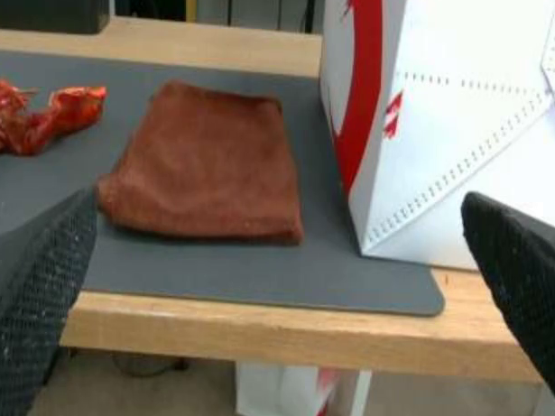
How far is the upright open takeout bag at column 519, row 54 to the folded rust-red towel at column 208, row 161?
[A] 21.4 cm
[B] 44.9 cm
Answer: A
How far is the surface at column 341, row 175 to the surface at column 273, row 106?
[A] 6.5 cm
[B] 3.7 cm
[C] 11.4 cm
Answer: C
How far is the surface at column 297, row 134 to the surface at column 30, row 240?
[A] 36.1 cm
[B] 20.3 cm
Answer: A
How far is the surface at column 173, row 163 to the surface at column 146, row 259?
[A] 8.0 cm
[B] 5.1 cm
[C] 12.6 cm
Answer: A
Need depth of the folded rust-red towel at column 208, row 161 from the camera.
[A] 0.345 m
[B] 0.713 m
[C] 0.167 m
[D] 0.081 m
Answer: A
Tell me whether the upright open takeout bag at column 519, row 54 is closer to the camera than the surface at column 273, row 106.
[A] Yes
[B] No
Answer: A
